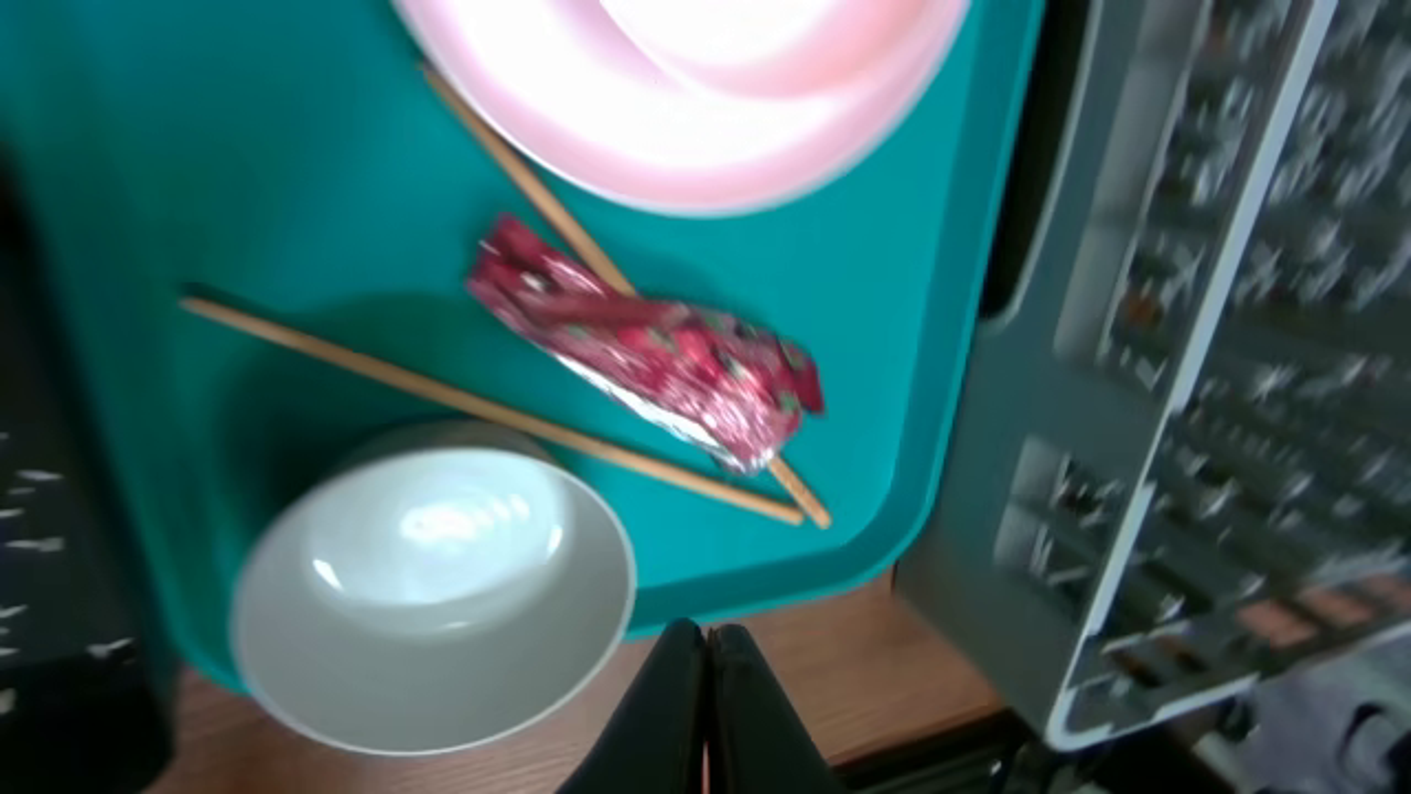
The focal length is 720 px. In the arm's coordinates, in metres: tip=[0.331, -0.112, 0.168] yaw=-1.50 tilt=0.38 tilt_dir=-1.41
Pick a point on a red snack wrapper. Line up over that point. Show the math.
Red snack wrapper: pixel (717, 382)
Going straight down, the gripper lands at: (528, 320)
Offset right in the image ≈ 0.062 m
Offset up in the image ≈ -0.027 m
Image right, in the arm's axes = (cos(yaw), sin(yaw)) = (cos(-1.50), sin(-1.50)) = (0.071, -0.997)
Image up, in the arm's axes = (-sin(yaw), cos(yaw)) = (0.997, 0.071)
Move = offset right × image right + offset up × image up = 0.062 × (0.071, -0.997) + (-0.027) × (0.997, 0.071) = (-0.023, -0.064) m
Target = tip + move = (0.331, -0.112) + (-0.023, -0.064) = (0.308, -0.176) m
Length of the move = √((-0.023)² + (-0.064)²) = 0.068 m
Lined up already (within 0.02 m)? 0.068 ≥ 0.02, so no
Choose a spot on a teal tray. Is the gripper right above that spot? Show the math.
Teal tray: pixel (252, 164)
Going straight down, the gripper lands at: (528, 320)
Offset right in the image ≈ -0.069 m
Offset up in the image ≈ 0.048 m
Image right, in the arm's axes = (cos(yaw), sin(yaw)) = (cos(-1.50), sin(-1.50)) = (0.071, -0.997)
Image up, in the arm's axes = (-sin(yaw), cos(yaw)) = (0.997, 0.071)
Move = offset right × image right + offset up × image up = -0.069 × (0.071, -0.997) + 0.048 × (0.997, 0.071) = (0.043, 0.072) m
Target = tip + move = (0.331, -0.112) + (0.043, 0.072) = (0.374, -0.040) m
Length of the move = √(0.043² + 0.072²) = 0.084 m
Lined up (within 0.02 m)? 0.084 ≥ 0.02, so no
